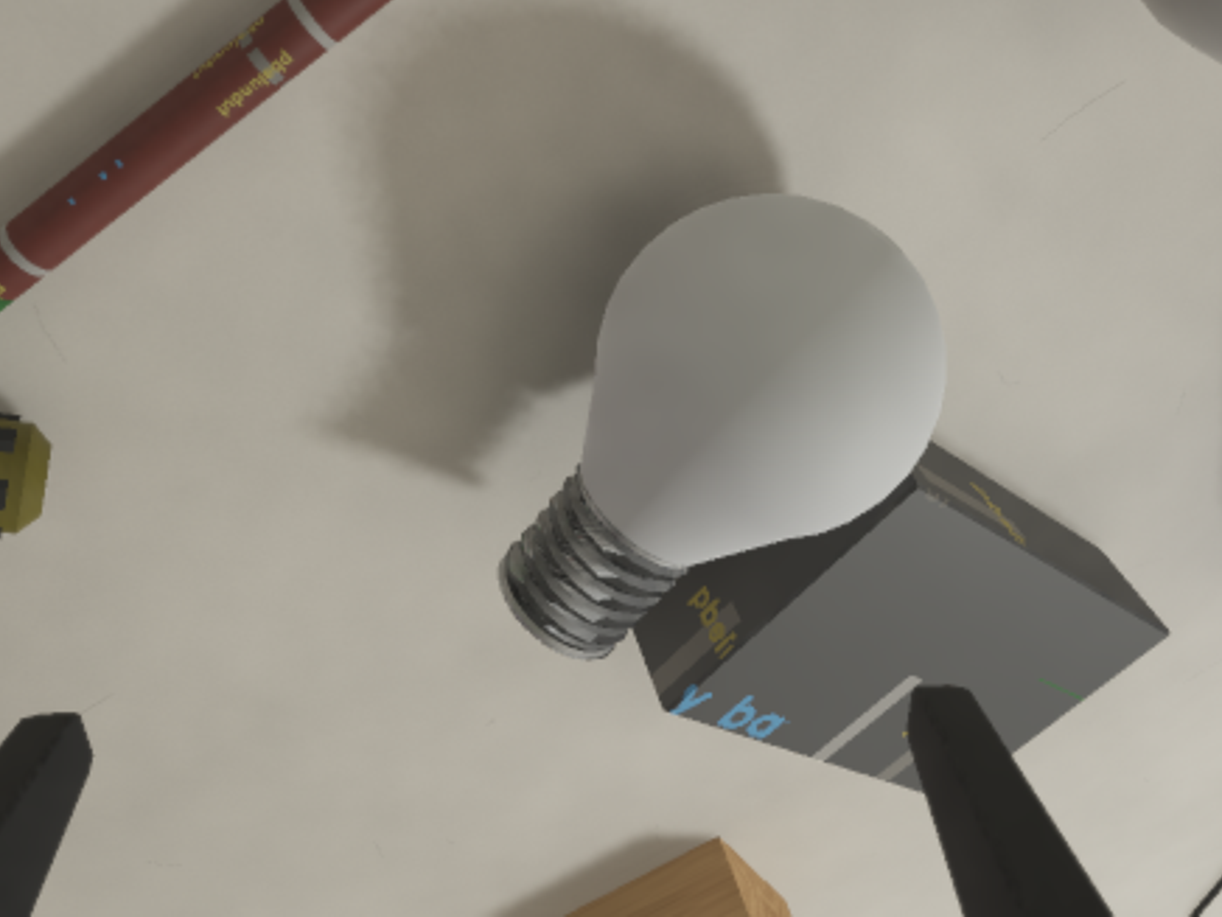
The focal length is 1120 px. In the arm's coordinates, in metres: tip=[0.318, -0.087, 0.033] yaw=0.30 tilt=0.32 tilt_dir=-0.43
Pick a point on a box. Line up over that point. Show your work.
Box: at (898, 623)
Spot straight below the gripper: (389, 279)
Gap right in the picture: about 0.088 m
Gap up in the picture: about -0.083 m
Picture right, in the arm's axes = (cos(yaw), sin(yaw)) = (cos(0.30), sin(0.30)) = (0.955, 0.296)
Picture up, in the arm's axes = (-sin(yaw), cos(yaw)) = (-0.296, 0.955)
Move = gap right * picture right + gap up * picture up = 0.088 * (0.955, 0.296) + (-0.083) * (-0.296, 0.955) = (0.109, -0.053) m
Goal = tip + move = (0.318, -0.087) + (0.109, -0.053) = (0.427, -0.140) m
Length of the move = sqrt(0.109^2 + (-0.053)^2) = 0.121 m
Already lined up (within 0.02 m)? 0.121 >= 0.02, so no
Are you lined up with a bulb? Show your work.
Bulb: at (732, 410)
Spot straight below the gripper: (389, 279)
Gap right in the picture: about 0.041 m
Gap up in the picture: about 0.001 m
Picture right, in the arm's axes = (cos(yaw), sin(yaw)) = (cos(0.30), sin(0.30)) = (0.955, 0.296)
Picture up, in the arm's axes = (-sin(yaw), cos(yaw)) = (-0.296, 0.955)
Move = gap right * picture right + gap up * picture up = 0.041 * (0.955, 0.296) + 0.001 * (-0.296, 0.955) = (0.039, 0.013) m
Goal = tip + move = (0.318, -0.087) + (0.039, 0.013) = (0.357, -0.074) m
Length of the move = sqrt(0.039^2 + 0.013^2) = 0.041 m
Lined up (within 0.02 m)? 0.041 >= 0.02, so no
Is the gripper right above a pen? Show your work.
Pen: at (189, 119)
Spot straight below the gripper: (389, 279)
Gap right in the picture: about -0.022 m
Gap up in the picture: about 0.035 m
Picture right, in the arm's axes = (cos(yaw), sin(yaw)) = (cos(0.30), sin(0.30)) = (0.955, 0.296)
Picture up, in the arm's axes = (-sin(yaw), cos(yaw)) = (-0.296, 0.955)
Move = gap right * picture right + gap up * picture up = -0.022 * (0.955, 0.296) + 0.035 * (-0.296, 0.955) = (-0.031, 0.027) m
Goal = tip + move = (0.318, -0.087) + (-0.031, 0.027) = (0.287, -0.060) m
Length of the move = sqrt((-0.031)^2 + 0.027^2) = 0.041 m
Lined up (within 0.02 m)? 0.041 >= 0.02, so no
